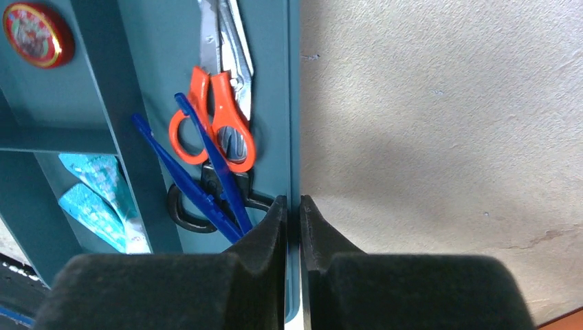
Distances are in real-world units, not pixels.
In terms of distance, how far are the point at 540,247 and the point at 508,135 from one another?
72mm

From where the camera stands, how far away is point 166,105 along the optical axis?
13.7 centimetres

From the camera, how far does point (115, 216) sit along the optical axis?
17.2cm

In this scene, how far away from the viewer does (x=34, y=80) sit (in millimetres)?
142

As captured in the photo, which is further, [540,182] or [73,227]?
[73,227]

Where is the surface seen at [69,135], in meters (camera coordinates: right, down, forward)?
(-0.113, -0.017, 0.147)

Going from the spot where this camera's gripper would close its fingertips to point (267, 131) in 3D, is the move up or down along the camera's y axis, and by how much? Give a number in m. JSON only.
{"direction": "up", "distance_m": 0.033}

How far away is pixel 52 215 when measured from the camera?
17.7 cm

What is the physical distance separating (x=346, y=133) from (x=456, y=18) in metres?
0.061

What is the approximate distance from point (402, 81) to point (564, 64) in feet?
0.197

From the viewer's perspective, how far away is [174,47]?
0.124 m

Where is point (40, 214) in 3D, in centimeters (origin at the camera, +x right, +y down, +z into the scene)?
(-14.8, 2.5, 17.0)

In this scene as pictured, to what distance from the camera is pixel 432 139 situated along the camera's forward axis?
0.135m

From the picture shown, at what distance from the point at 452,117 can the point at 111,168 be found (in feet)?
0.552

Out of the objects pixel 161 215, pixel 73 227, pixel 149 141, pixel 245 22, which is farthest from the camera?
pixel 73 227

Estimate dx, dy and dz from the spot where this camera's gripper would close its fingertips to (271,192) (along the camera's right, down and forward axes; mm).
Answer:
(-11, -4, 3)

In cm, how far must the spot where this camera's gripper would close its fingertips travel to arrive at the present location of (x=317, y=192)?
1.4

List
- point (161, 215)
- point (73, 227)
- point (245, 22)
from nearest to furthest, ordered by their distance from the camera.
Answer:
point (245, 22)
point (161, 215)
point (73, 227)

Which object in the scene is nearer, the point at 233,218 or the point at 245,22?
the point at 245,22

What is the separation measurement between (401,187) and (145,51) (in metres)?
0.133

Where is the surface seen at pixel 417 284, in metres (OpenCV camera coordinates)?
(0.013, 0.012, 0.032)

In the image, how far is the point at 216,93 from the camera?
12.5 centimetres

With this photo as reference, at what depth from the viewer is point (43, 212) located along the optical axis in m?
0.171

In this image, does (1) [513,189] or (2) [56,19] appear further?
(1) [513,189]

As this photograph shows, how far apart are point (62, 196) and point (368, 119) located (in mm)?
179

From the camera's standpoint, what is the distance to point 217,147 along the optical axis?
13.8cm

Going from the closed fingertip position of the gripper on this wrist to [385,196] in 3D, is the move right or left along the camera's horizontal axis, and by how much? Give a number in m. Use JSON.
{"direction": "right", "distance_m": 0.047}
